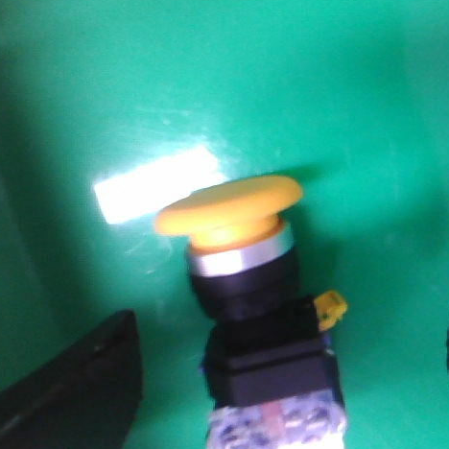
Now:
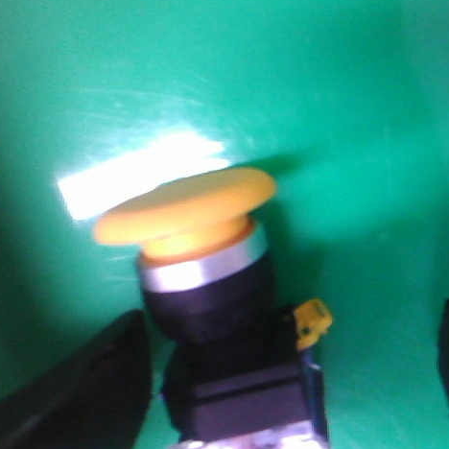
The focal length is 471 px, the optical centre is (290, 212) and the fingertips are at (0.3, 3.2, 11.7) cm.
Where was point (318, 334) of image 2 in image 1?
[335, 319]
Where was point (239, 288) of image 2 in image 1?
[272, 274]
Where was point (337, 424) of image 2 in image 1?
[349, 402]
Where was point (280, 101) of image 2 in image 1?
[302, 120]
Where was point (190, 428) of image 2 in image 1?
[225, 396]
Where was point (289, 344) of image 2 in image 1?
[312, 325]
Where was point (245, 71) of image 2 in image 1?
[272, 93]
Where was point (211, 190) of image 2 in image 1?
[252, 192]
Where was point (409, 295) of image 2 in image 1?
[413, 288]
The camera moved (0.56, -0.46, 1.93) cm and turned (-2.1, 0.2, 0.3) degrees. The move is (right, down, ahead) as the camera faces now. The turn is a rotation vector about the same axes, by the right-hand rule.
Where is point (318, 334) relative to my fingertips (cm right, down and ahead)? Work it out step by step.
Match in image 1: (335, 319)
Lens distortion: small
With the camera's turn undone = (335, 319) rotated by (2.1, -0.2, -0.3) degrees = (334, 301)
Parallax in y = 301 - 334 = -33 px
Pixels from centre = 301 - 212 = 89 px
Depth = (focal length × move down - pixels from centre × move ahead) / parallax = (471 × (-0.46) - 89 × 1.93) / (-33) = (-216.66 - 171.77) / (-33) = -388.43 / (-33) = 11.8 cm
Right of the camera = (x - centre x) × depth / focal length = (318 - 290) × 11.8 / 471 = 0.7 cm
Down from the camera = (y - centre y) × depth / focal length = (334 - 212) × 11.8 / 471 = 3.1 cm
From the fingertips = (right, down, depth) - fingertips = (0.7, 3.1, 11.8) - (0.3, 3.2, 11.7) = (0.4, -0.1, 0.1) cm
Between the fingers? yes
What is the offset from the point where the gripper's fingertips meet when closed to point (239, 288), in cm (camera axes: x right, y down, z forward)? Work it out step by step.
Match in image 1: (272, 274)
Lens distortion: small
With the camera's turn undone = (272, 274) rotated by (2.1, -0.2, -0.3) degrees = (271, 257)
Parallax in x = 271 - 239 = 32 px
Pixels from centre = 271 - 290 = -19 px
Depth = (focal length × move right - pixels from centre × move ahead) / parallax = (471 × 0.56 - (-19) × 1.93) / 32 = (263.76 - (-36.67)) / 32 = 300.43 / 32 = 9.4 cm
Right of the camera = (x - centre x) × depth / focal length = (239 - 290) × 9.4 / 471 = -1.0 cm
Down from the camera = (y - centre y) × depth / focal length = (288 - 212) × 9.4 / 471 = 1.5 cm
From the fingertips = (right, down, depth) - fingertips = (-1.0, 1.5, 9.4) - (0.3, 3.2, 11.7) = (-1.3, -1.7, -2.3) cm
Between the fingers? no
